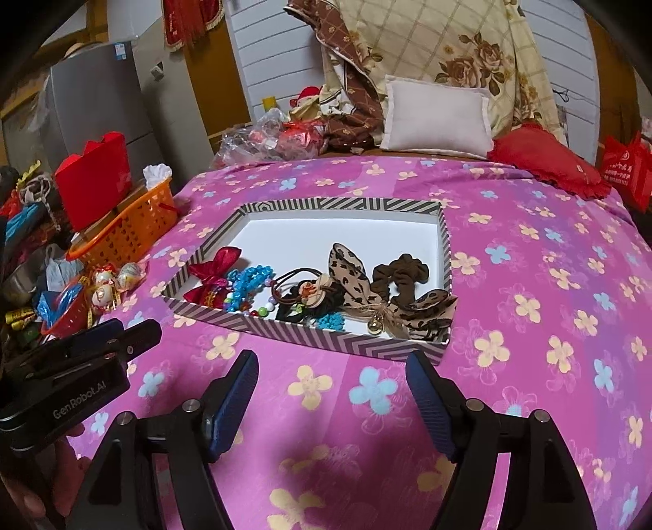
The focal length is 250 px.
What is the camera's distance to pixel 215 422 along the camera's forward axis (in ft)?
0.22

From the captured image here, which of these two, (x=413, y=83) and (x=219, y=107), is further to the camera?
(x=219, y=107)

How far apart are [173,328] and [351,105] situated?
93.1 cm

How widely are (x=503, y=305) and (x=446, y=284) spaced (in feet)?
0.26

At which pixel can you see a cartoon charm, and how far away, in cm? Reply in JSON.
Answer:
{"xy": [309, 292], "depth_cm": 23.9}

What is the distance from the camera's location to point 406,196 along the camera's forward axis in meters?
0.40

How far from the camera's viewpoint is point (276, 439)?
0.560ft

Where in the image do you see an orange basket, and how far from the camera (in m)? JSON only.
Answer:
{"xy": [126, 228], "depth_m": 0.404}

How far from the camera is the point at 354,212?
0.36 m

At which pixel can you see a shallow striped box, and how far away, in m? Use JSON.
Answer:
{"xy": [326, 332], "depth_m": 0.196}

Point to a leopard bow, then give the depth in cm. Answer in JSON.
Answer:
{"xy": [358, 285], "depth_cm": 23.8}

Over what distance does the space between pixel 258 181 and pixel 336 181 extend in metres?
0.24

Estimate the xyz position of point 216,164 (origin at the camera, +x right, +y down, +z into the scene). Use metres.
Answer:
(-0.472, -0.530, 0.899)

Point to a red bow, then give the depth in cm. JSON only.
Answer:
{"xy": [212, 277], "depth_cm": 30.1}

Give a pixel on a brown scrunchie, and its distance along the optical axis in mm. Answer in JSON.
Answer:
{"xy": [401, 274], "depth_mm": 236}

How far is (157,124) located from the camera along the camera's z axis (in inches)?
44.76

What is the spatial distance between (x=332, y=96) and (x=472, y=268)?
923 millimetres

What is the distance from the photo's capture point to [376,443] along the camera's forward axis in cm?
15.8

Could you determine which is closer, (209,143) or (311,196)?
(311,196)

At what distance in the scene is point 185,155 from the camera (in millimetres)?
1288

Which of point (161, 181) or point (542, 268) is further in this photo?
point (161, 181)

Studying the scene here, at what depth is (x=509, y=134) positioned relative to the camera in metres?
0.56

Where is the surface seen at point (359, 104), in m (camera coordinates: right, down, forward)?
(0.116, -0.683, 0.739)
